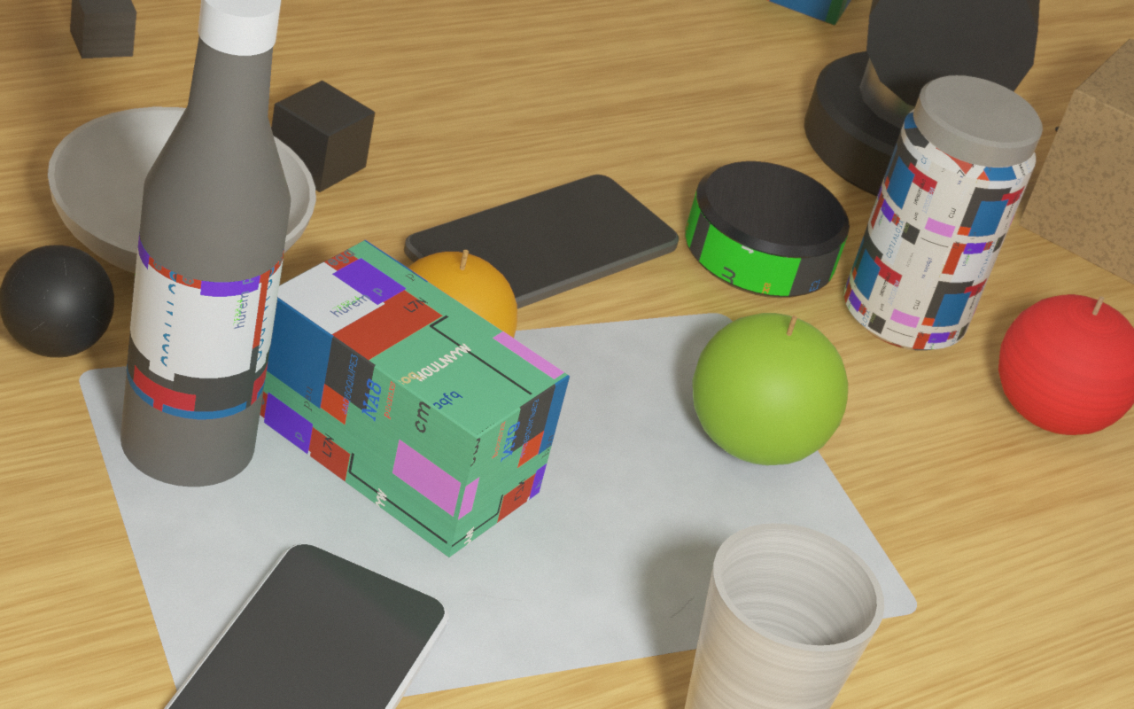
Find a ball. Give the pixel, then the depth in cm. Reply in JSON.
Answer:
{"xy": [56, 300], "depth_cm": 94.4}

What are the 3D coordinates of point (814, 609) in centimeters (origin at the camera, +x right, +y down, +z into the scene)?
(9.9, 10.2, 84.9)

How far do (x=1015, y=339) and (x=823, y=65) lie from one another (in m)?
0.328

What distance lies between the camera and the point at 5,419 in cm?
94.0

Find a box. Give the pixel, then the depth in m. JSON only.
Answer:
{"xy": [409, 396], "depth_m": 0.900}

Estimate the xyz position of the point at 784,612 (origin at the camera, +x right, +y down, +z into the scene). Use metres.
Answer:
(0.088, 0.105, 0.856)

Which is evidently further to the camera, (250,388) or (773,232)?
(773,232)

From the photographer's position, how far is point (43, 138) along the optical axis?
1108 millimetres

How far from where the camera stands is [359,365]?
35.93 inches

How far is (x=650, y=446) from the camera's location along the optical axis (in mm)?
1015

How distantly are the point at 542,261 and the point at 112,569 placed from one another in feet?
1.021

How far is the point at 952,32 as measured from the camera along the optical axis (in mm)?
1164

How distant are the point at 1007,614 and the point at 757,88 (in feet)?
1.436

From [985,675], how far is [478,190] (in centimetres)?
39.2

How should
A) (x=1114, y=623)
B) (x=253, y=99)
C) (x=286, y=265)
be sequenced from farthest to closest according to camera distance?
(x=286, y=265)
(x=1114, y=623)
(x=253, y=99)

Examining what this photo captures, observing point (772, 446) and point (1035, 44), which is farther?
point (1035, 44)

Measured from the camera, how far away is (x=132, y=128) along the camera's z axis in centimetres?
108.6

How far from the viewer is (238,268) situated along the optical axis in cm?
85.9

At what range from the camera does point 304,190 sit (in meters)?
1.069
